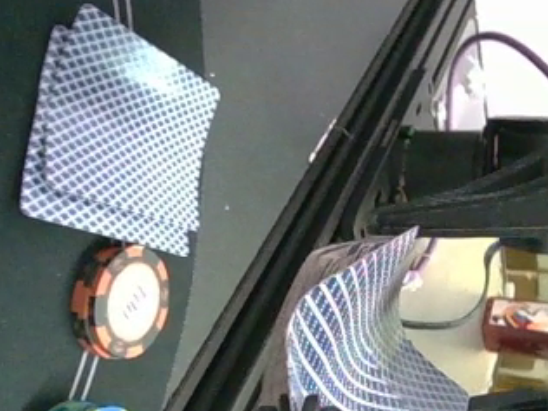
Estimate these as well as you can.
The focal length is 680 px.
The surface at 254,219 — depth, in centimeters? Just the number. 33.9
The surface at 274,273 — depth, in centimeters? Just the number. 36.4
The surface at 148,66 — depth, in centimeters? Just the number. 24.9
The surface at 351,115 — depth, in centimeters? Just the number. 44.9
The surface at 406,287 — depth, in centimeters? Just the number. 54.8
